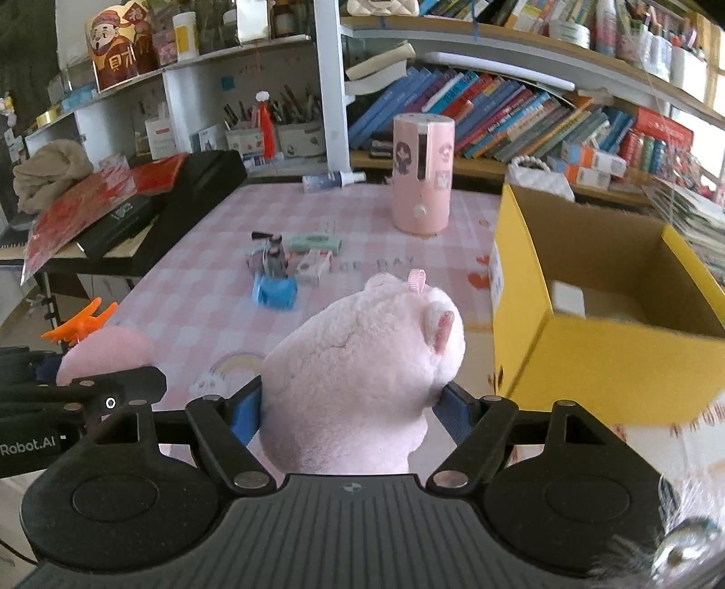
the surface at column 210, row 247 depth value	471 millimeters.
the surface at column 156, row 277 depth value	422 millimeters.
the surface at column 400, row 441 depth value	104 millimeters.
the surface at column 364, row 175 depth value	611 millimeters.
the surface at column 130, row 157 depth value	826 millimeters.
the surface at column 556, row 412 depth value	75 millimeters.
the surface at column 511, row 390 camera depth	219 millimeters.
Euclidean distance the surface at column 400, row 441 to the surface at column 556, row 412	51 millimeters.
